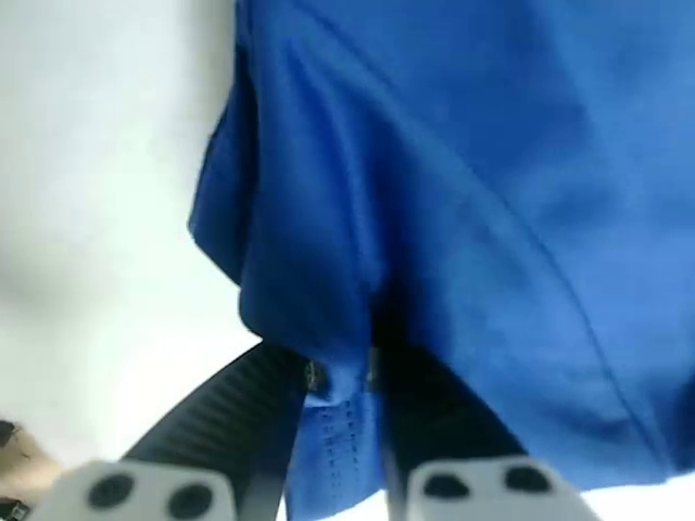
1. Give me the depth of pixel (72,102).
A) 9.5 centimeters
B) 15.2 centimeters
A)
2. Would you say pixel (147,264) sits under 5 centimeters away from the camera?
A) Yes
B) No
B)
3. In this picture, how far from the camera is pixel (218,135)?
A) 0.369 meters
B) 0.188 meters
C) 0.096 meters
C)
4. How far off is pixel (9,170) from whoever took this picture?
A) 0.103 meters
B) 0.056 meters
A)
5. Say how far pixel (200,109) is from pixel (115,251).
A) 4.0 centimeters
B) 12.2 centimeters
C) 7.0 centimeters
A)
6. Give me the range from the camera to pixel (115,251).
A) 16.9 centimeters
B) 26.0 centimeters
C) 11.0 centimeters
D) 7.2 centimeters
C)
